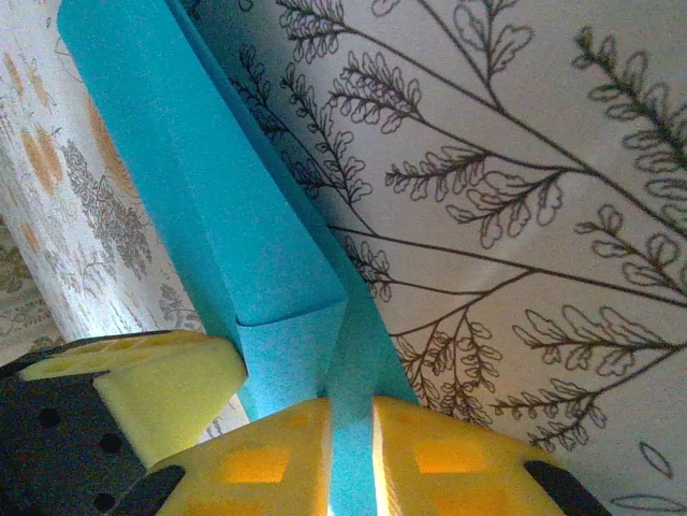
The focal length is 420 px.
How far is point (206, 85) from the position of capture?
75 millimetres

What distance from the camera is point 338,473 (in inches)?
4.08

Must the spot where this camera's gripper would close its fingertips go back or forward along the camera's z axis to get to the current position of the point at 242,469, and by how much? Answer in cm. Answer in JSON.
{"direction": "back", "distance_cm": 2.2}

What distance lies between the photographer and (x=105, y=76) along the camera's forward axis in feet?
0.36

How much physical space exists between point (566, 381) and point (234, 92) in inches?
2.84

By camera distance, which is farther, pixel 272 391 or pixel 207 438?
pixel 207 438

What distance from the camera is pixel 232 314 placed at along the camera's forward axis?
0.417ft

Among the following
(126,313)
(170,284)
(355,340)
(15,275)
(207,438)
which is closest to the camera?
(355,340)

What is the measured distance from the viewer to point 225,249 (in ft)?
0.29

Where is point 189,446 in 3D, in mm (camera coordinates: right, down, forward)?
(-46, 55, 120)

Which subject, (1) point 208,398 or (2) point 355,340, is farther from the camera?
(1) point 208,398

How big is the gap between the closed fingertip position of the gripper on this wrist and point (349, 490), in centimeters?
2.6

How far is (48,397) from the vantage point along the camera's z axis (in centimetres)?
11.1

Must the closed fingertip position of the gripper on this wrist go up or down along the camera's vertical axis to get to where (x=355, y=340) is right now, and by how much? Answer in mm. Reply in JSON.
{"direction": "up", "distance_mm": 19}

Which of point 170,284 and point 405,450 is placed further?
point 170,284

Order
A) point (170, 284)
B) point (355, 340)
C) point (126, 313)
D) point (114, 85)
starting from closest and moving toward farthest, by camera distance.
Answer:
1. point (355, 340)
2. point (114, 85)
3. point (170, 284)
4. point (126, 313)

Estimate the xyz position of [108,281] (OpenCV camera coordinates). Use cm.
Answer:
(-13.3, 1.3, 23.2)

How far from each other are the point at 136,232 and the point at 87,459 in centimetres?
8.4

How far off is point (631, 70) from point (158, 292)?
176 millimetres

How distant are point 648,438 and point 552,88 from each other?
0.04 m

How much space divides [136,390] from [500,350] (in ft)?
0.32

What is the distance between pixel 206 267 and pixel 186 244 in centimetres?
1.0

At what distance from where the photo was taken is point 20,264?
22.57 inches

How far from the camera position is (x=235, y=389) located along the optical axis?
13.3 centimetres

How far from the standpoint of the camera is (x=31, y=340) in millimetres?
583

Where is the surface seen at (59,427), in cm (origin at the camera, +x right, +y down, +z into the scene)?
(-7.7, 4.6, 11.2)

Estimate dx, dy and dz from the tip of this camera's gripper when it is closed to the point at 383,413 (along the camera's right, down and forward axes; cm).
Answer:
(0.6, -0.6, -1.3)
